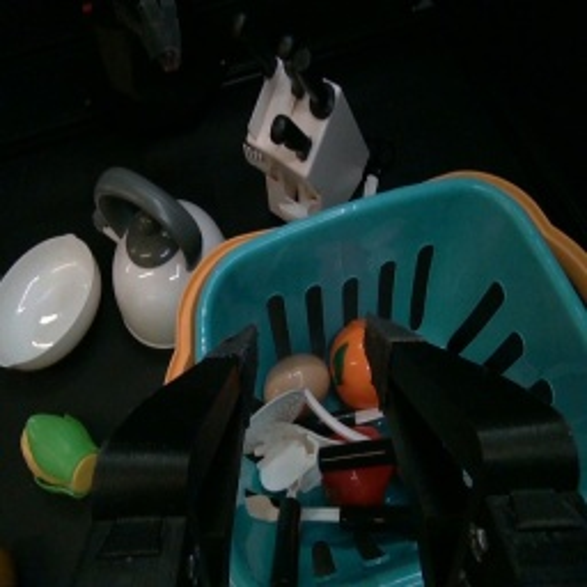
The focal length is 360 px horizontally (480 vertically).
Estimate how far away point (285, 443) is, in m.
0.264
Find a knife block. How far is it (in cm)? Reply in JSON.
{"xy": [312, 134], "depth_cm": 32.0}
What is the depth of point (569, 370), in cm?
21.1
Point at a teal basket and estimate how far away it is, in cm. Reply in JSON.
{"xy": [459, 299], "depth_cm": 29.1}
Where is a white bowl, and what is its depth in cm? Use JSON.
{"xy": [47, 299], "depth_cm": 38.4}
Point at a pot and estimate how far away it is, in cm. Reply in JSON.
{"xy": [157, 260], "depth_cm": 32.3}
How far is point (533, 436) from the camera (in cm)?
7.3
